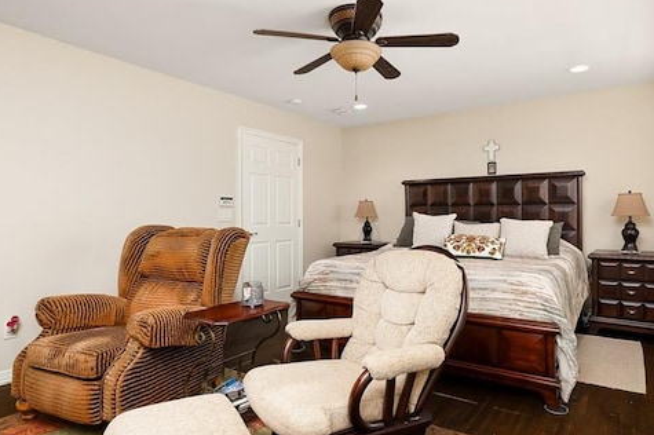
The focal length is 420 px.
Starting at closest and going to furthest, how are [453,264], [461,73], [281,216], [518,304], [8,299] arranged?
[453,264] < [518,304] < [8,299] < [461,73] < [281,216]

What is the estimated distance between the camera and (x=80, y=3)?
2801mm

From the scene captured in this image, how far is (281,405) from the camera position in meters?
1.56

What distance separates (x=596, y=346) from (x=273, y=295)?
3446 millimetres

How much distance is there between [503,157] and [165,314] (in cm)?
404

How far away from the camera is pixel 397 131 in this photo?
5704mm

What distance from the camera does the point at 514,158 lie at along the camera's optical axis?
4.71 m

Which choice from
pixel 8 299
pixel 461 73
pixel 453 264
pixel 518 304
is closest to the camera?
pixel 453 264

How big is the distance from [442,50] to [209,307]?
2.58m

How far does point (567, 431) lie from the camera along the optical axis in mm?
2146

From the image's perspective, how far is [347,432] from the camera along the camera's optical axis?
154 centimetres

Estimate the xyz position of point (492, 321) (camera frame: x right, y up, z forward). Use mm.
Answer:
(1081, -678, 2602)

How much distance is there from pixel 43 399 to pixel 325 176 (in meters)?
4.13

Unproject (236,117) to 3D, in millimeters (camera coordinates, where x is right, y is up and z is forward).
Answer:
(-980, 1100, 4729)

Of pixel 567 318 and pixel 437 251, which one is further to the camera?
pixel 567 318

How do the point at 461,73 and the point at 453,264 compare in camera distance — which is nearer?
the point at 453,264

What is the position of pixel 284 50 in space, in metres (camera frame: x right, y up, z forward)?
(-0.32, 1.33, 3.37)

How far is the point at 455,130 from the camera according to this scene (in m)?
5.17

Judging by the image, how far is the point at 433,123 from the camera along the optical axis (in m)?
5.37

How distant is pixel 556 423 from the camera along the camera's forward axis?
2.24m

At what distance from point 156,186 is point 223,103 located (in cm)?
119

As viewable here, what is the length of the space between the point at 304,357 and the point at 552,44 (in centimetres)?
321
